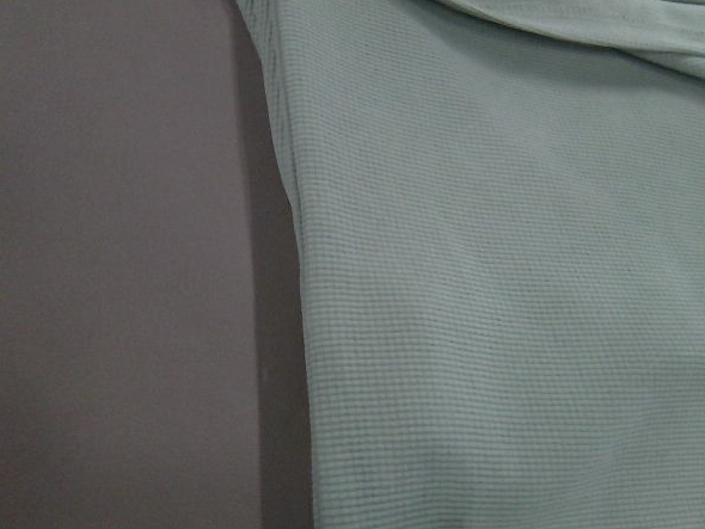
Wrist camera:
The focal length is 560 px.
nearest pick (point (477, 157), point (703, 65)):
point (477, 157)
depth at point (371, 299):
0.168 m
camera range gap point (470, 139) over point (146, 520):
0.060 m
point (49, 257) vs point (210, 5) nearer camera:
point (49, 257)
